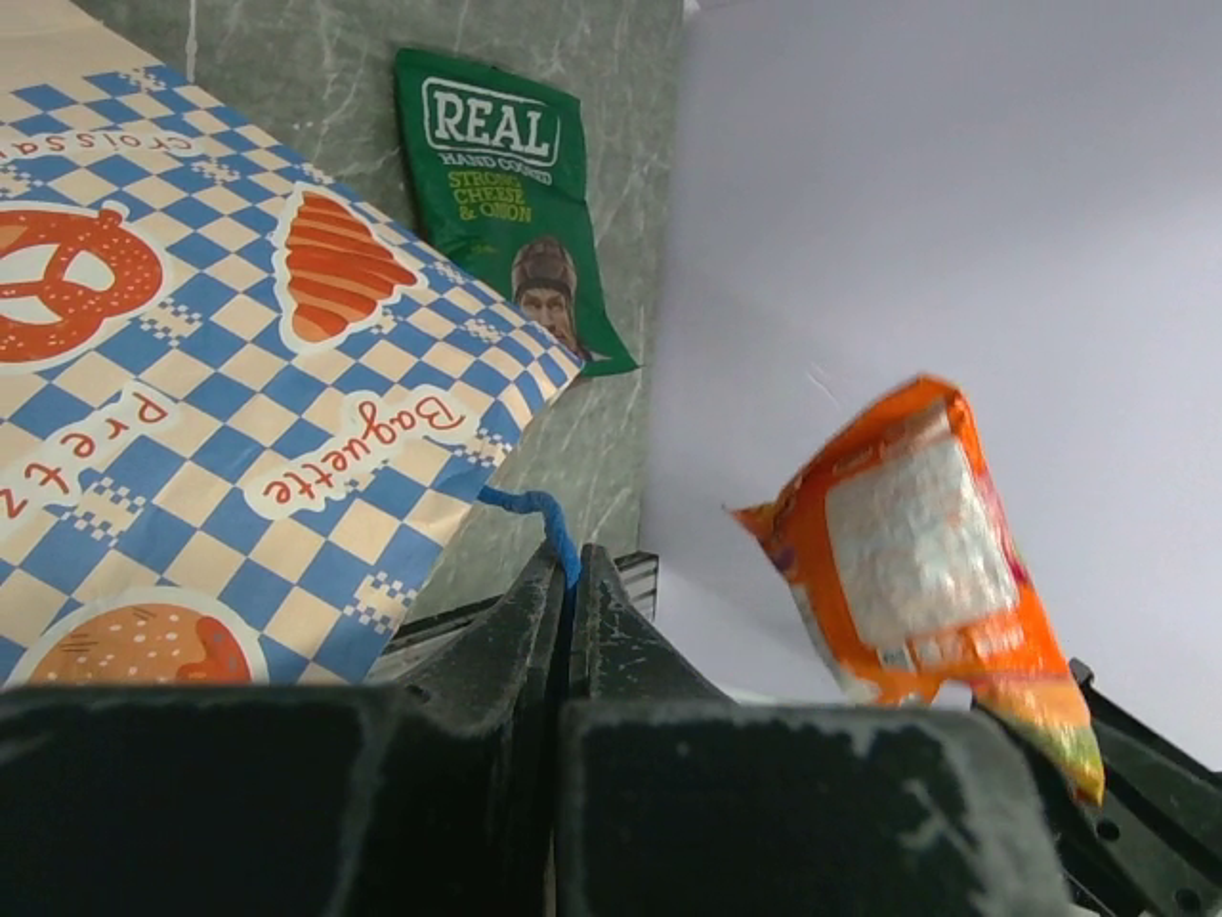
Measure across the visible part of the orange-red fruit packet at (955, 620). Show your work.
Actual size ≈ 8.2 cm
Opposite edges: (846, 689), (1028, 575)
Size in pixels = √((1028 − 846)² + (689 − 575)²) = 215 px
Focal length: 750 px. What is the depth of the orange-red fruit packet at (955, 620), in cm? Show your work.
Distance from the camera = focal length × actual size ÷ size in pixels = 750 × 8.2 ÷ 215 = 28.6 cm
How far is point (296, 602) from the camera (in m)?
0.150
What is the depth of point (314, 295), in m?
0.192
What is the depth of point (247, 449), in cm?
16.2
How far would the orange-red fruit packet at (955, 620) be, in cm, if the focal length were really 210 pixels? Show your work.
Distance from the camera = focal length × actual size ÷ size in pixels = 210 × 8.2 ÷ 215 = 8.0 cm
